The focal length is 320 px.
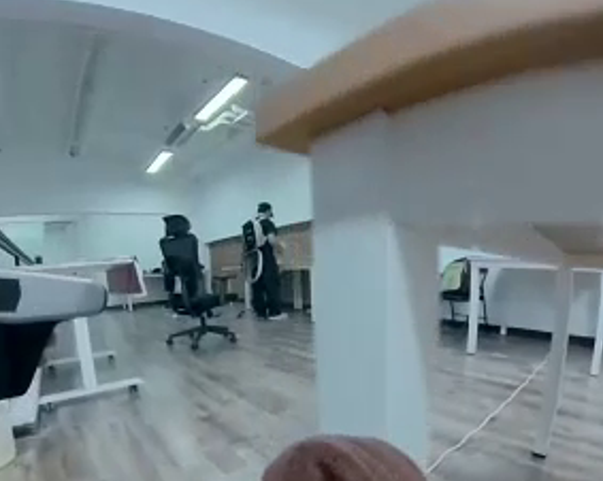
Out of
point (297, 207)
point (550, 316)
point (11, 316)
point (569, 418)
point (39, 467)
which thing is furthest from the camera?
point (297, 207)

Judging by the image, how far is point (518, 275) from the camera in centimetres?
270.1

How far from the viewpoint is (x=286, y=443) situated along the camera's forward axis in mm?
1013

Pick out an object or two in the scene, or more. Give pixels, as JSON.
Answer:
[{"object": "white leg", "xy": [371, 335]}]

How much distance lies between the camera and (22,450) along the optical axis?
848 millimetres

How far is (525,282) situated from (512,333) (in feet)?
1.665

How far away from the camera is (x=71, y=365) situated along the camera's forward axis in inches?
78.40

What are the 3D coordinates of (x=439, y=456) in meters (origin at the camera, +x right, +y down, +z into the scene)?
(0.488, 0.709, 0.882)

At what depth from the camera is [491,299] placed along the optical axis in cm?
288.0

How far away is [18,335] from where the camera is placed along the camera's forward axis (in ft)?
0.540

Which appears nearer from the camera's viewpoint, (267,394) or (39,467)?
(39,467)

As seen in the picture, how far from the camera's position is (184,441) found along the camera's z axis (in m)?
1.019

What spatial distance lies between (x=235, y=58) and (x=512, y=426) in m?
2.565

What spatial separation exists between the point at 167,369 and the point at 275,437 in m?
1.237

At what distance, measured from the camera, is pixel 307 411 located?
4.239 ft

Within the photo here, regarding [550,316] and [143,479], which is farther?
[550,316]

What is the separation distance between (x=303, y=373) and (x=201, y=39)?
6.970 ft

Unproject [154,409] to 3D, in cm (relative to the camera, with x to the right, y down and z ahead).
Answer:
(-71.9, 78.2, 131.2)
